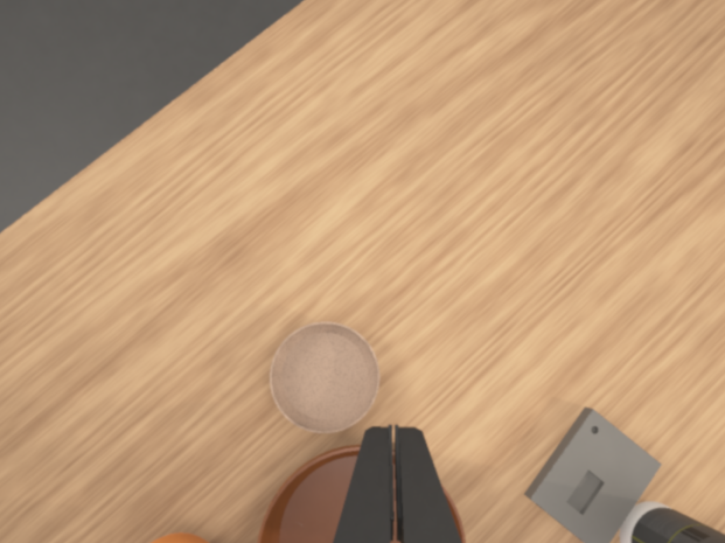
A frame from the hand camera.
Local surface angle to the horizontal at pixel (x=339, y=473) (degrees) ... 0
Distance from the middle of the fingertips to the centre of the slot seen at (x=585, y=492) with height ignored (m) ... 0.219
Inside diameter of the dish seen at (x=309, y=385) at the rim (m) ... 0.081
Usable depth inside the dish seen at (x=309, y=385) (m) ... 0.012
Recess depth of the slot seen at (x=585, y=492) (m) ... 0.005
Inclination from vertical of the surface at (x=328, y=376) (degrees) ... 90
